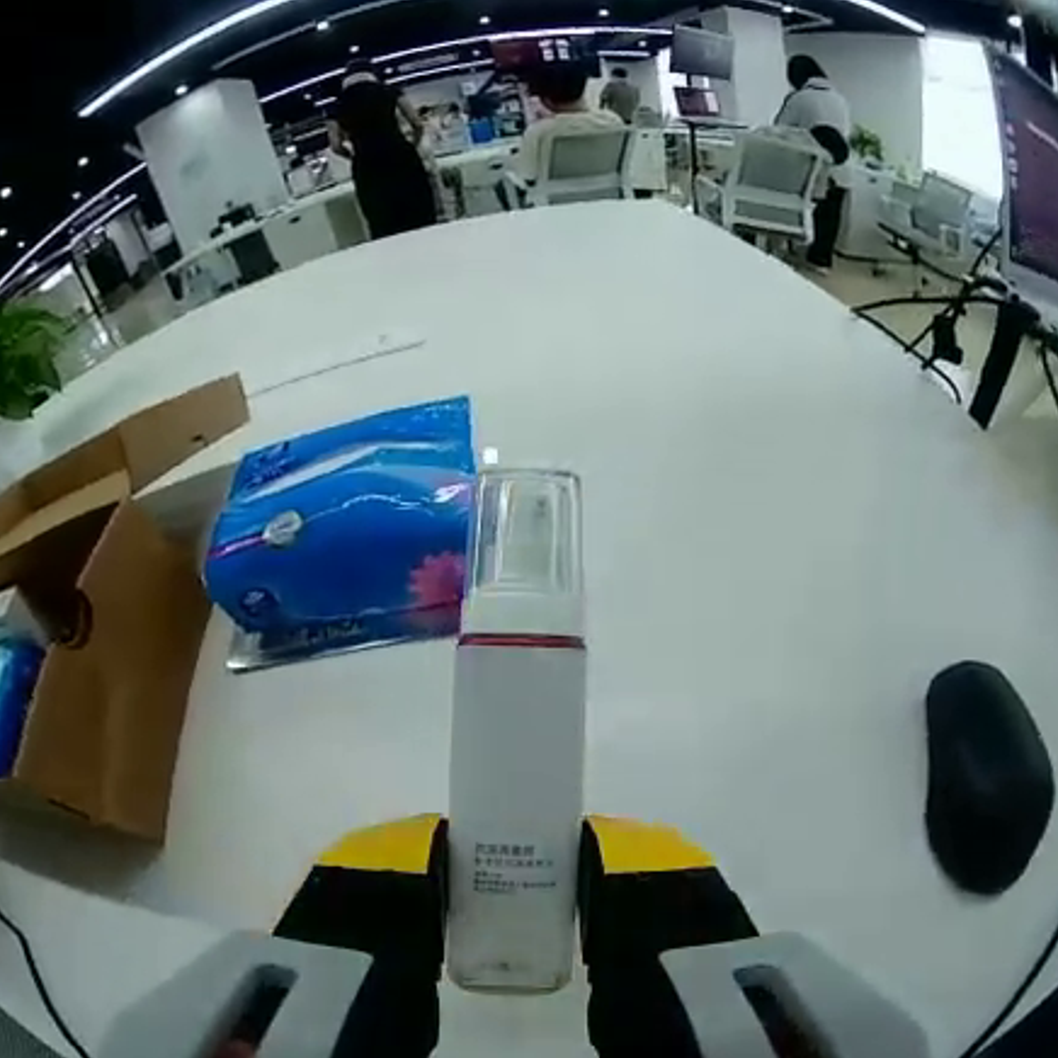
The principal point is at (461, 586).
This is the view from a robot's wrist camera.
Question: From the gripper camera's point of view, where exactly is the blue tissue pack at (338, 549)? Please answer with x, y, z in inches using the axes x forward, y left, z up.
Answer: (7.9, 2.5, 0.7)

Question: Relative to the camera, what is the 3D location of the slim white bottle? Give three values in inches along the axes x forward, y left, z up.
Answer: (4.1, -0.2, -0.6)

